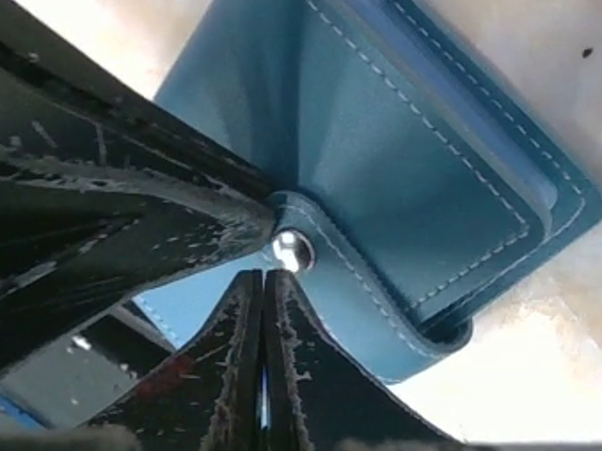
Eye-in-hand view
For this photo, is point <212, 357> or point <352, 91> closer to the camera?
point <212, 357>
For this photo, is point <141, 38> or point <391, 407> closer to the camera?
point <391, 407>
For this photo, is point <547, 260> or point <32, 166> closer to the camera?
point <32, 166>
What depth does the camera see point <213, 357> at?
roughly 9.9 centimetres
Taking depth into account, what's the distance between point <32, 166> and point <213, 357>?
roughly 3.3 centimetres
